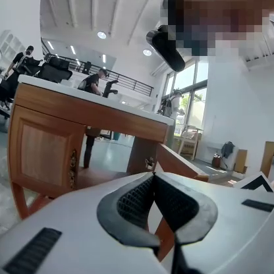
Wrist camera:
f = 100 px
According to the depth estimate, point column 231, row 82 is 1.75 m from the camera.
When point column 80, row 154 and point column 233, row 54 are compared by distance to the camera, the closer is point column 80, row 154.
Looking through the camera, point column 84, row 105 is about 0.30 m away.
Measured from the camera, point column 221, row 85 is 2.06 m away.
